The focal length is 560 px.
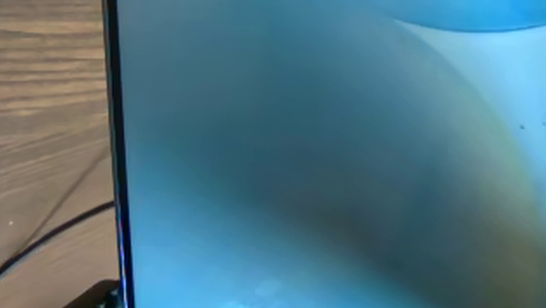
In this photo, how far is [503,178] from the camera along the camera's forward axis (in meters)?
0.081

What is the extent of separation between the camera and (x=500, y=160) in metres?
0.080

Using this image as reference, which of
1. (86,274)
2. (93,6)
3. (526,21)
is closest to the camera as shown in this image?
(526,21)

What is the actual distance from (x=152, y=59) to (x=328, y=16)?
0.084 ft

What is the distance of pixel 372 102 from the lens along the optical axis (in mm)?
80

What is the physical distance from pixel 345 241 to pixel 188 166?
27 mm

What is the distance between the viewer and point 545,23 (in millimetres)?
73

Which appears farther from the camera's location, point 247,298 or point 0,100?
point 0,100

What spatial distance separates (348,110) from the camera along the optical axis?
8.1 cm

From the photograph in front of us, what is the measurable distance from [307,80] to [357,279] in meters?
0.033

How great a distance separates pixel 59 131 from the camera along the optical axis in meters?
0.307

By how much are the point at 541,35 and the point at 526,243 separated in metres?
0.032

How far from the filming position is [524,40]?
0.074m

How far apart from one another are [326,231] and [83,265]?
0.408 metres

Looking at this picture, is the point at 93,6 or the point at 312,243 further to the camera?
the point at 93,6

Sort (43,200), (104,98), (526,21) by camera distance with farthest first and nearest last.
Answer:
(43,200) → (104,98) → (526,21)

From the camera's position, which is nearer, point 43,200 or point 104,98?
point 104,98

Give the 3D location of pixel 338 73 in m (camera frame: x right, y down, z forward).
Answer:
(0.010, -0.012, 0.080)

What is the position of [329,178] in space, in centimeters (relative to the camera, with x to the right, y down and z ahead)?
(0.9, 0.4, 8.5)

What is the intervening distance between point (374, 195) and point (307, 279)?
18 mm

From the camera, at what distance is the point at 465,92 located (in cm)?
7.8

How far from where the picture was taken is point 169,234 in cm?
9.0

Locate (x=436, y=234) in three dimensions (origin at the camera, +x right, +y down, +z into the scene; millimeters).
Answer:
(25, 13, 85)
